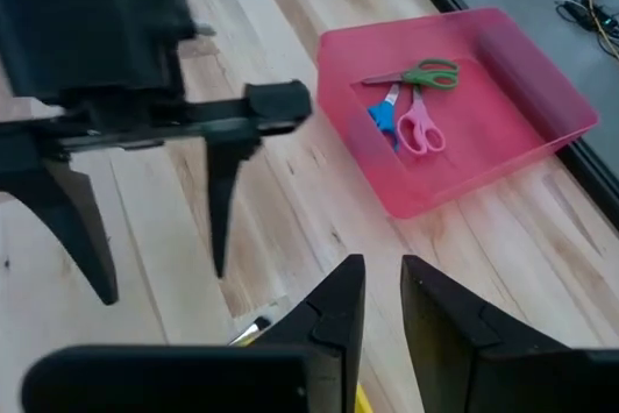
To centre the scissors by extending the frame, which side should I extend, left or right? right
Is the scissors's pixel x-coordinate less than half the image width? no
